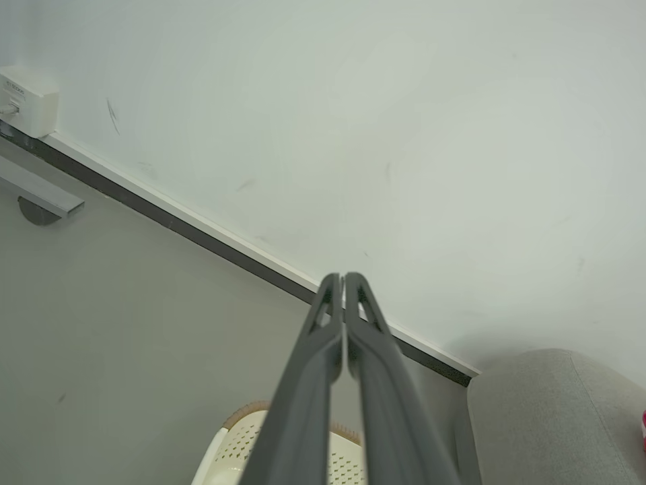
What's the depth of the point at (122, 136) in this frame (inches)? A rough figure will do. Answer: 25 inches
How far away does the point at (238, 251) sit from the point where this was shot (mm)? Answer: 728 millimeters
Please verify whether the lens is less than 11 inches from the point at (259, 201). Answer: No
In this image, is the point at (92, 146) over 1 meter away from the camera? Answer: No
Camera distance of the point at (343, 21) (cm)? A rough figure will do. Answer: 48 centimeters
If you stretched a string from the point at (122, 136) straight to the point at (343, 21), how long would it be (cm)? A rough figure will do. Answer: 45 centimeters
